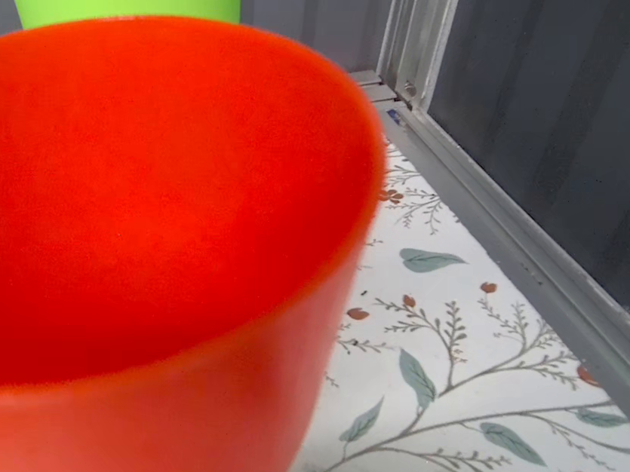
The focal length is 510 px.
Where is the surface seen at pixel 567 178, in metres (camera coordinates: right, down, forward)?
(0.152, -0.033, 0.392)

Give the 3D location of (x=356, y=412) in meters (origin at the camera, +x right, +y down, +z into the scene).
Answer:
(0.016, 0.072, 0.233)

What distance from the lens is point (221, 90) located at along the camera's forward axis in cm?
10.0

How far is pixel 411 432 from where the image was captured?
230 millimetres

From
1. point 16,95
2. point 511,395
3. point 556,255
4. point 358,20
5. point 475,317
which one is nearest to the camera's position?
point 16,95

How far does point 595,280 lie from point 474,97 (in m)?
0.160

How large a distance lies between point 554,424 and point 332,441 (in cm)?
9.1

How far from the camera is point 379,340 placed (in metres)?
0.264

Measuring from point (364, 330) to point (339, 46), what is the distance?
306 millimetres

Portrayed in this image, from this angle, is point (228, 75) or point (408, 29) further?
point (408, 29)

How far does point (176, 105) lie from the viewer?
0.104 m

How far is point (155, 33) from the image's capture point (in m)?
0.097

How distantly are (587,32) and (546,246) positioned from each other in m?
0.121

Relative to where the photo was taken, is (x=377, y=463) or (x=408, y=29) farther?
(x=408, y=29)

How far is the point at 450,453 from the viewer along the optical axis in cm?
22.6

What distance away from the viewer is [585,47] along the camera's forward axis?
367 millimetres

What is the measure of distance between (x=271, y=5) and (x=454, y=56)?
156mm

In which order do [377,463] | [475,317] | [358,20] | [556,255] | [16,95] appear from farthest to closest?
[358,20], [556,255], [475,317], [377,463], [16,95]

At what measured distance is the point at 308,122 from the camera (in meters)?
0.090

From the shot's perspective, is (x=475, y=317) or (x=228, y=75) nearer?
(x=228, y=75)

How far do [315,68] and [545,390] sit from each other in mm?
215

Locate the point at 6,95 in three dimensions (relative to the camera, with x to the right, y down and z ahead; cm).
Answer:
(-6.1, -2.7, 9.0)

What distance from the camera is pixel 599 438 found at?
24.3cm
